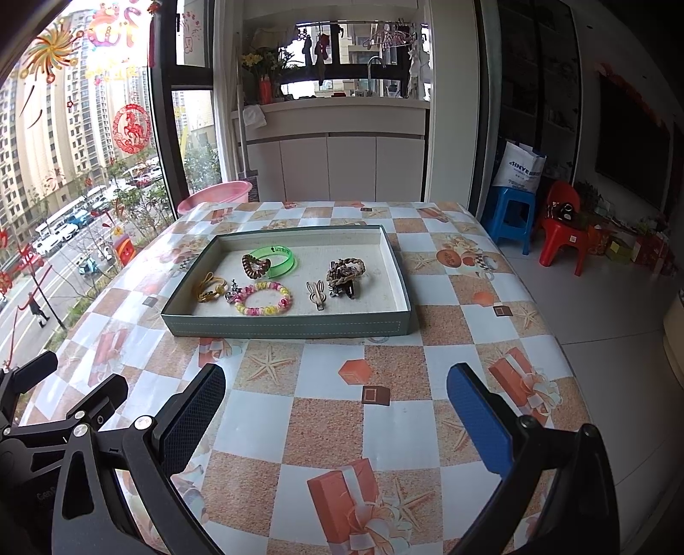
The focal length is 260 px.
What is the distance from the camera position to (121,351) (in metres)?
0.259

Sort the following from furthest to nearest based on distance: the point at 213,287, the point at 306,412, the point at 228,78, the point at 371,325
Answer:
the point at 228,78 > the point at 213,287 > the point at 371,325 > the point at 306,412

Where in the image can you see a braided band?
(346,272)

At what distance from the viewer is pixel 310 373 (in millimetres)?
249

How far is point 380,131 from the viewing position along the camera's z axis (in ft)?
4.241

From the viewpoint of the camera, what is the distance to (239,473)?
16.7cm

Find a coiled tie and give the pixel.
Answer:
[256,265]

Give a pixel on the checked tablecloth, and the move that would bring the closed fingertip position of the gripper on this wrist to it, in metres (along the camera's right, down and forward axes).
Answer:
[325,427], offset (-0.009, 0.080, 0.075)

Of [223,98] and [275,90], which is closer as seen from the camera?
[223,98]

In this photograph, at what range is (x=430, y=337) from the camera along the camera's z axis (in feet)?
0.917

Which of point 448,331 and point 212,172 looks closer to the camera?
point 448,331

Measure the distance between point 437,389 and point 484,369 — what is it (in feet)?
0.201

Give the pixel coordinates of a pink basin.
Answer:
[215, 199]

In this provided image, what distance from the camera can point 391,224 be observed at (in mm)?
505

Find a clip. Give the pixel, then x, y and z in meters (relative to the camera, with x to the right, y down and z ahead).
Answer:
(316, 294), at (-0.023, 0.004, 0.333)

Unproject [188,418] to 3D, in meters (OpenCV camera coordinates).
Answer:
(-0.051, 0.044, 0.074)

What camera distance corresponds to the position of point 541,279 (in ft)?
4.169

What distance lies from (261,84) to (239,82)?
0.484 feet

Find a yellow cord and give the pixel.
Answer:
(210, 288)

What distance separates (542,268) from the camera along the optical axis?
1.358m

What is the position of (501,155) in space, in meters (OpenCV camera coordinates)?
(1.032, -0.847, 1.230)

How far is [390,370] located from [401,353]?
26 millimetres

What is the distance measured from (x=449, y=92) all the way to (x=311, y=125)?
0.810 m
